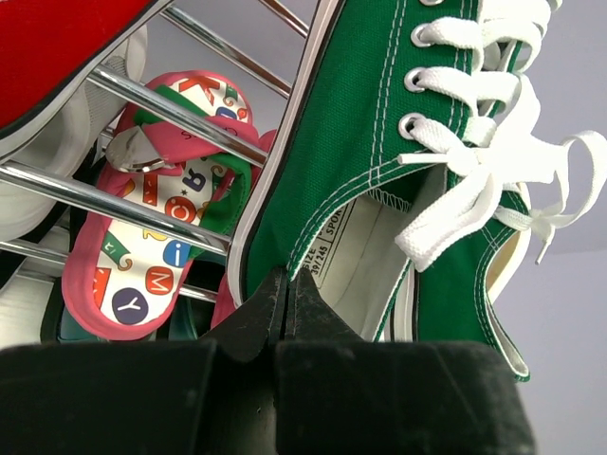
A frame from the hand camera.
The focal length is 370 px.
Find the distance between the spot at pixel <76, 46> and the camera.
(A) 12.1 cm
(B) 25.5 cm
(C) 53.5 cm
(A)
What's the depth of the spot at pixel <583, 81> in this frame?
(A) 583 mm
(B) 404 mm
(B)
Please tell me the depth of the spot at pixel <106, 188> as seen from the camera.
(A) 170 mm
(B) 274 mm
(B)
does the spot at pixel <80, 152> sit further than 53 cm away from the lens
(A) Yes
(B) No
(B)
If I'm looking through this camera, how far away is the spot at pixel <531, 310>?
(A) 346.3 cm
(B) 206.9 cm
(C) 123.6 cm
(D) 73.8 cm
(D)
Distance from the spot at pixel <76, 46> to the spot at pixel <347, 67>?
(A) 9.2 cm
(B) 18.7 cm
(A)
